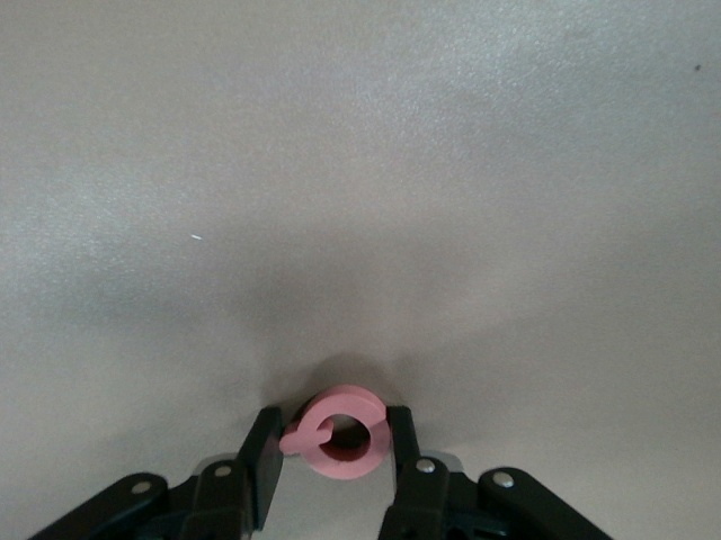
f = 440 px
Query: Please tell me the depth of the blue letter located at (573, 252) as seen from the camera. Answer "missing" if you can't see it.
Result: missing
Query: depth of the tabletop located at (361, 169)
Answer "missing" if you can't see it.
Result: 13.7 cm
